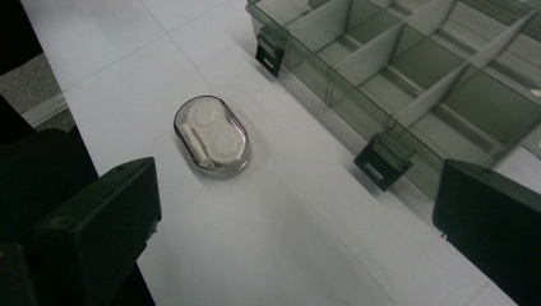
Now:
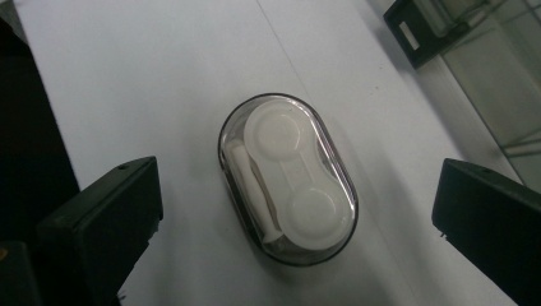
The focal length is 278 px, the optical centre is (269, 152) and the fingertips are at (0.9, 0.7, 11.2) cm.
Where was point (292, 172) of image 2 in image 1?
[213, 129]
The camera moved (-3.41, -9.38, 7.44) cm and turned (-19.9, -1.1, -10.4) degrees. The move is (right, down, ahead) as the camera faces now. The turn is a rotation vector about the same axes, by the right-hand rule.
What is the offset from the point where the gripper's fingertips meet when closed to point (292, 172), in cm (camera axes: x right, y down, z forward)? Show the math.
Match in image 1: (213, 129)
Lens distortion: small
With the camera's turn undone = (213, 129) rotated by (19.9, 1.1, 10.4) degrees = (228, 15)
Parallax in y = 15 − 172 = -157 px
Pixels from centre = 15 − 152 = -137 px
Depth = (focal length × move down − pixels from centre × move ahead) ÷ parallax = (278 × (-9.38) − (-137) × 7.44) ÷ (-157) = (-2607.64 − (-1019.28)) ÷ (-157) = -1588.36 ÷ (-157) = 10.1 cm
Right of the camera = (x − centre x) × depth ÷ focal length = (292 − 269) × 10.1 ÷ 278 = 0.8 cm
Down from the camera = (y − centre y) × depth ÷ focal length = (172 − 152) × 10.1 ÷ 278 = 0.7 cm
Offset = (right, down, depth) − fingertips = (0.8, 0.7, 10.1) − (0.9, 0.7, 11.2) = (-0.1, 0.0, -1.1) cm
Between the fingers? yes
